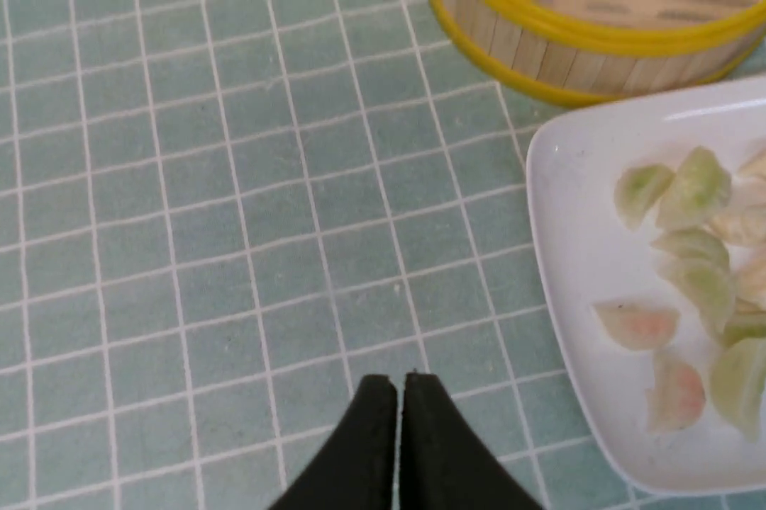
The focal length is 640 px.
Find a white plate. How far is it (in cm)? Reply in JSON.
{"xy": [750, 114], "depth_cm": 42.6}
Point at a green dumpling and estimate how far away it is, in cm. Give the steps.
Position in the image: (696, 197)
Edges: (677, 229), (717, 161)
Apparent size = √((717 - 677)² + (229 - 161)²) = 79 px
Real size ≈ 4.7 cm
Distance from the camera = focal length · real size / apparent size = 640 · 4.7 / 79 = 38.1 cm
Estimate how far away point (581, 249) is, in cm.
40.3
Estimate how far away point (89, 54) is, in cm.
46.4
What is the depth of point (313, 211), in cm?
42.1
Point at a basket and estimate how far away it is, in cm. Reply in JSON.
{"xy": [579, 52], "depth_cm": 38.9}
